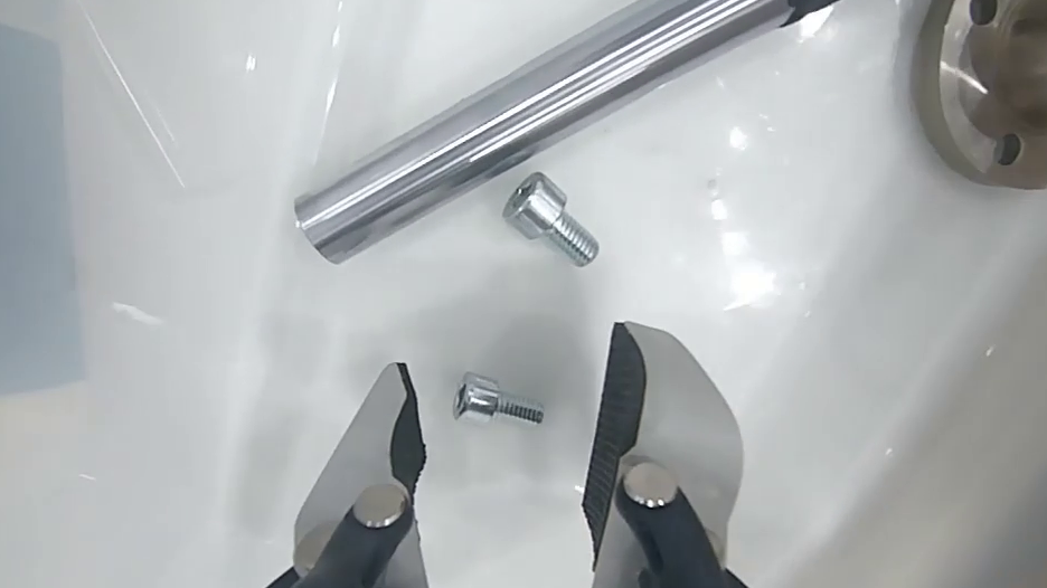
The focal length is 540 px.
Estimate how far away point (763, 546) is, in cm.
17.3
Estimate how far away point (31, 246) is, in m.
0.12
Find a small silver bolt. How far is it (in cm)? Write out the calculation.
Position in the image: (536, 207)
Edges: (516, 189), (594, 259)
Size in pixels = sqrt((594 - 516)**2 + (259 - 189)**2) = 105 px
Real size ~ 2.6 cm
Distance = focal length * real size / size in pixels = 540 * 2.6 / 105 = 13.4 cm
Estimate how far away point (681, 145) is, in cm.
12.7
